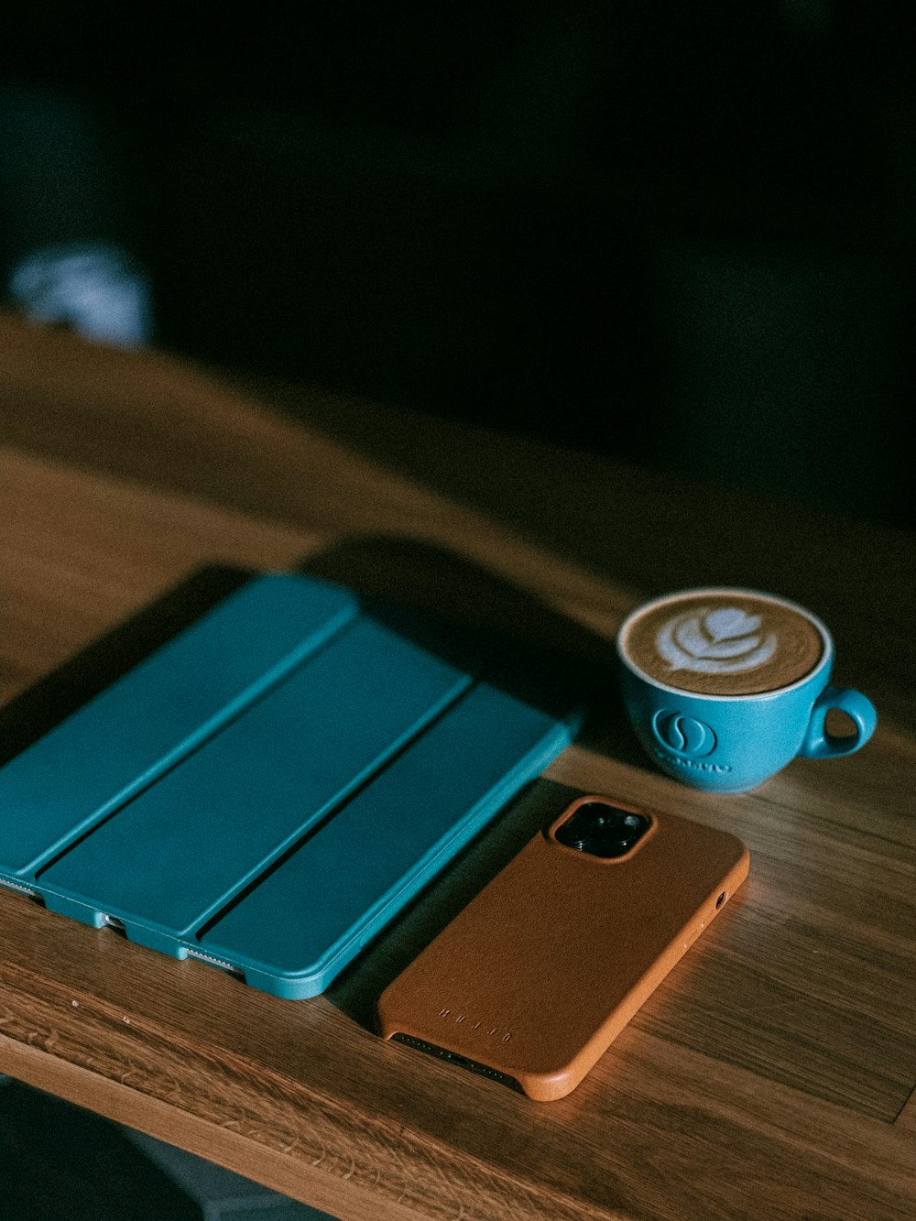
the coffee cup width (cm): 10
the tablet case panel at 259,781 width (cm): 5
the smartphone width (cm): 7
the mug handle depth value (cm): 83
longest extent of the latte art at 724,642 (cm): 8
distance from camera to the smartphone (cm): 75
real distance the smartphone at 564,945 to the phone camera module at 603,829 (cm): 7
